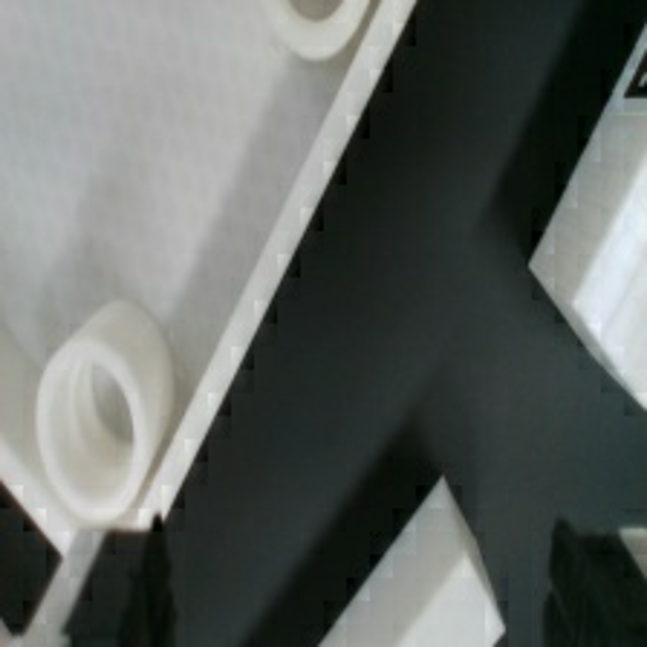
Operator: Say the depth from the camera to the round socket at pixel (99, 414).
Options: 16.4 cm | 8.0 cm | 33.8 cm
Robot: 16.4 cm
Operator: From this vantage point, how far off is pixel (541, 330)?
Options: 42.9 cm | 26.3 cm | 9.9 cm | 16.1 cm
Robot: 16.1 cm
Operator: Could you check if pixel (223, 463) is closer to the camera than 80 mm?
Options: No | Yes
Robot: No
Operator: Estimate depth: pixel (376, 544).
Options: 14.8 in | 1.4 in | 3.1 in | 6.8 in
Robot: 6.8 in
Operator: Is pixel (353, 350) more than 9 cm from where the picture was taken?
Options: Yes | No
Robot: Yes
